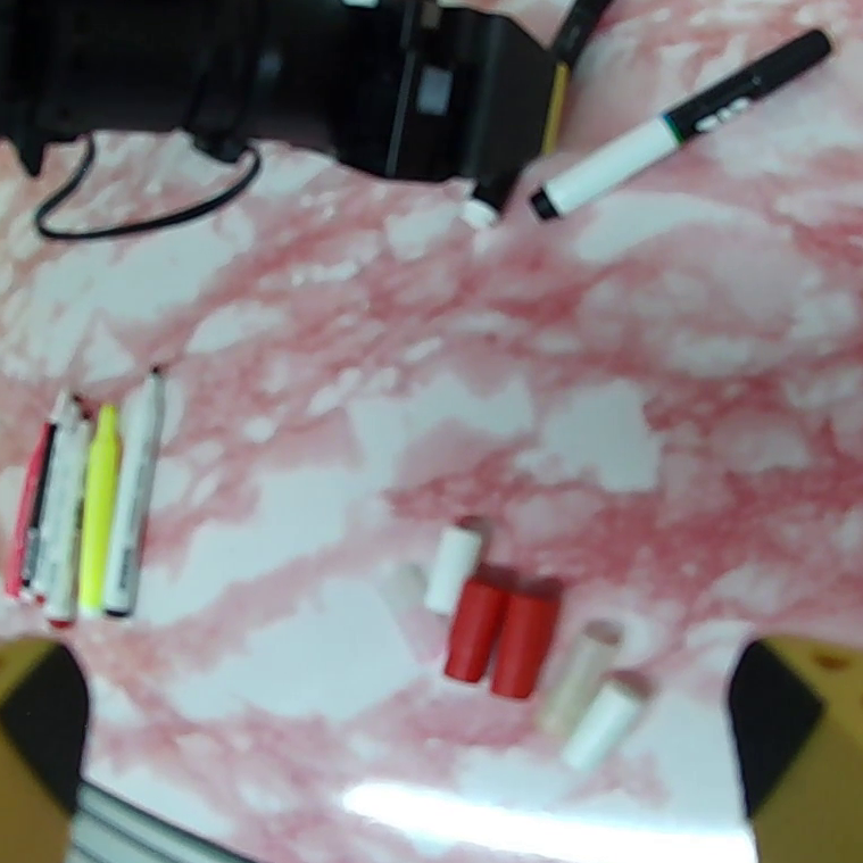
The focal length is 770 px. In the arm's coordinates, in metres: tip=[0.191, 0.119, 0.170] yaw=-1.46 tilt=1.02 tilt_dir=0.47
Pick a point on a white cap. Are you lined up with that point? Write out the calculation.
White cap: pixel (617, 703)
Spot straight below the gripper: (677, 664)
Offset right in the picture ≈ -0.018 m
Offset up in the picture ≈ -0.011 m
Picture right, in the arm's axes = (cos(yaw), sin(yaw)) = (cos(-1.46), sin(-1.46)) = (0.111, -0.994)
Picture up, in the arm's axes = (-sin(yaw), cos(yaw)) = (0.994, 0.111)
Move = offset right × picture right + offset up × picture up = -0.018 × (0.111, -0.994) + (-0.011) × (0.994, 0.111) = (-0.013, 0.017) m
Goal = tip + move = (0.191, 0.119) + (-0.013, 0.017) = (0.178, 0.136) m
Length of the move = √((-0.013)² + 0.017²) = 0.021 m
Lined up (within 0.02 m)? 0.021 ≥ 0.02, so no
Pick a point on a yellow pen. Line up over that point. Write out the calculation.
Yellow pen: pixel (102, 469)
Spot straight below the gripper: (677, 664)
Offset right in the picture ≈ -0.288 m
Offset up in the picture ≈ 0.106 m
Picture right, in the arm's axes = (cos(yaw), sin(yaw)) = (cos(-1.46), sin(-1.46)) = (0.111, -0.994)
Picture up, in the arm's axes = (-sin(yaw), cos(yaw)) = (0.994, 0.111)
Move = offset right × picture right + offset up × picture up = -0.288 × (0.111, -0.994) + 0.106 × (0.994, 0.111) = (0.073, 0.298) m
Goal = tip + move = (0.191, 0.119) + (0.073, 0.298) = (0.264, 0.417) m
Length of the move = √(0.073² + 0.298²) = 0.307 m
Already lined up (within 0.02 m)? 0.307 ≥ 0.02, so no
